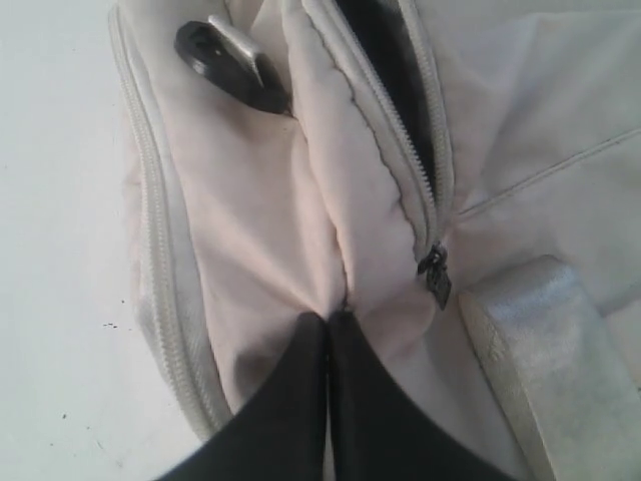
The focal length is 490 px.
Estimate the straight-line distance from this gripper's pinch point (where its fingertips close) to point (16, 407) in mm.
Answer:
272

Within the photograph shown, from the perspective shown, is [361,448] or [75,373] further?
[75,373]

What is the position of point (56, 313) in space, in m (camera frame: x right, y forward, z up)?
(-0.170, 0.322, -0.062)

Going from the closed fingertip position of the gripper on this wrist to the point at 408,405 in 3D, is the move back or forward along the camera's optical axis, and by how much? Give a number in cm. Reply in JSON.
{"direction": "back", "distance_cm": 4.1}

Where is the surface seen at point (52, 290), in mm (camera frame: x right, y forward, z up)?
(-176, 329, -48)

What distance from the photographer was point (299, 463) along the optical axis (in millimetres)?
63

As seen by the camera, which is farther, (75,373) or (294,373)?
(75,373)

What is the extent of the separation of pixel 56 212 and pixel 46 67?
0.137 m

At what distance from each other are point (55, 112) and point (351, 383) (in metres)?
0.386

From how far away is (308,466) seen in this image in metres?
0.063

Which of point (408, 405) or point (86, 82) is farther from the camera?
point (86, 82)

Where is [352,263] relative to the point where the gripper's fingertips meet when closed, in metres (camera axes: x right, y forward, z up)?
(0.007, 0.013, 0.020)

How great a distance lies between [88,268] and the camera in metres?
0.332

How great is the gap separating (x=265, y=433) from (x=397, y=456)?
1.9 centimetres

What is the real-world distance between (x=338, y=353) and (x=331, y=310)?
31 mm

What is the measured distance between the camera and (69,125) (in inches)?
15.04

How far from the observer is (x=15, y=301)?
0.329 metres

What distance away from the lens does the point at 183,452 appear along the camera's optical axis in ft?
0.918

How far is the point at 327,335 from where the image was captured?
0.342ft

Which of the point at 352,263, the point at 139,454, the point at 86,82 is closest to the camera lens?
the point at 352,263

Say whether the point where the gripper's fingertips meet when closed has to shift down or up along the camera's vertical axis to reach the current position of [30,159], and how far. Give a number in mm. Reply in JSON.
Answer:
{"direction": "up", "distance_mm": 76}

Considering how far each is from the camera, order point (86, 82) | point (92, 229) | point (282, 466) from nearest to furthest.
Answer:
point (282, 466) < point (92, 229) < point (86, 82)

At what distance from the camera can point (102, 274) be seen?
0.329m

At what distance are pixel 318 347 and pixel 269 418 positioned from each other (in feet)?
0.081

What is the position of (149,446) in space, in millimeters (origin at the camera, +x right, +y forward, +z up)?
(-96, 284, -130)

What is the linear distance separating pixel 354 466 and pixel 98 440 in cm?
27.8

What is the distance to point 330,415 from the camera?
0.098 metres
